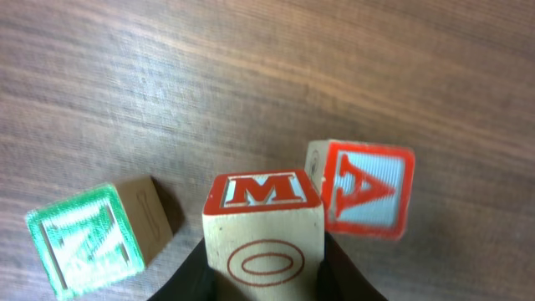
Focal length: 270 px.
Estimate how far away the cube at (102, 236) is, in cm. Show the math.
Actual size ≈ 3.0 cm
Endpoints: (85, 191), (118, 279)
Size in the image = √((118 − 85)² + (279 − 191)²) = 94 px
Depth = focal length × actual size / size in the image = 270 × 3.0 / 94 = 8.6 cm
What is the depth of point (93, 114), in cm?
11.3
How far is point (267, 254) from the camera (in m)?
0.07
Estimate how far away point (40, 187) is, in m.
0.11
